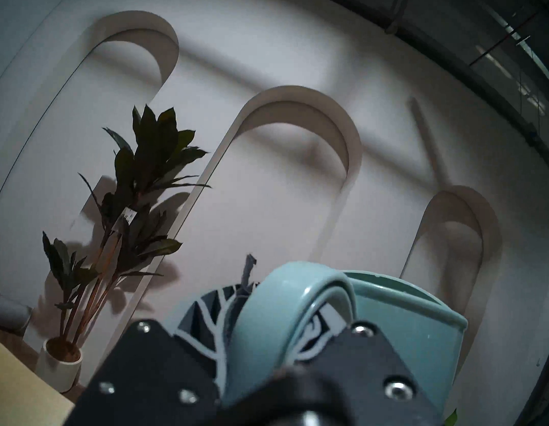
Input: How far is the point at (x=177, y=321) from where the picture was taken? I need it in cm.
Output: 8.3 cm
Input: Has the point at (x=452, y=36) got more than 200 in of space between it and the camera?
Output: No
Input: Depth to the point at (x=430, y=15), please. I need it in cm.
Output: 271.2 cm
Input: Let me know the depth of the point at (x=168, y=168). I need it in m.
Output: 1.134 m
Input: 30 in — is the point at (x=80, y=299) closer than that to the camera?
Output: No
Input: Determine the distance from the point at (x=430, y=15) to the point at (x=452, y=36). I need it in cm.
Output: 41.2 cm
